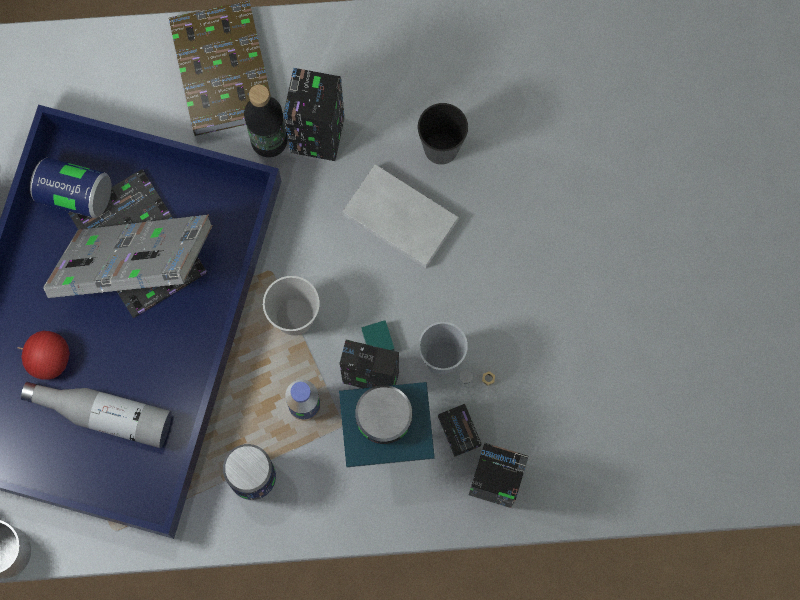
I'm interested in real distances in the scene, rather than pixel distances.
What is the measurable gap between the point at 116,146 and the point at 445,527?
2.681 ft

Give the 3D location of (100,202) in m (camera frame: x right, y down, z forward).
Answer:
(-0.476, -0.155, 2.948)

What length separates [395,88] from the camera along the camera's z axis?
3047mm

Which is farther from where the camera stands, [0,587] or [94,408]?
[0,587]

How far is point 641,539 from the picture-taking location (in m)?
3.745

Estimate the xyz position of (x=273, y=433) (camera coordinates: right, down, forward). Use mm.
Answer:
(-199, 211, 2923)

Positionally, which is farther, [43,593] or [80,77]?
[43,593]

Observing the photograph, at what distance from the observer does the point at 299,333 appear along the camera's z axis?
292.9cm

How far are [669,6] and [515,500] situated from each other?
0.863 meters

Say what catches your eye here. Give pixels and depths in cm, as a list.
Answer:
- box (400, 216): 297.7 cm
- can (383, 414): 275.9 cm

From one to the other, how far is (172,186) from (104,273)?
0.237m

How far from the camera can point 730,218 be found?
300.1 cm

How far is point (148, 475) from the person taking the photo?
9.533ft

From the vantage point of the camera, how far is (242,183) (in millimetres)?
3009

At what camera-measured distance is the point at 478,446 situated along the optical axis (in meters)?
2.909

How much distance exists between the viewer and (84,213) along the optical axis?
9.635 feet

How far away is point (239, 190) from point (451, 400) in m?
0.485

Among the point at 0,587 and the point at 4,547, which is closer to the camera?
the point at 4,547
